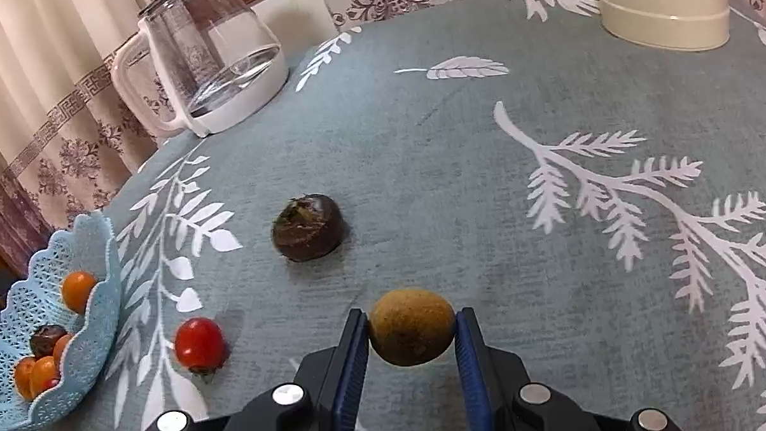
Q1. A puck slides from the light blue lattice basket at [88, 246] horizontally toward the left border of the image. Will it go over the image's central vertical line?
A1. no

Q2. Suppose the lens faces north horizontally: is the red fruit at [200, 350] more to the east or west of the image centre?
A2. west

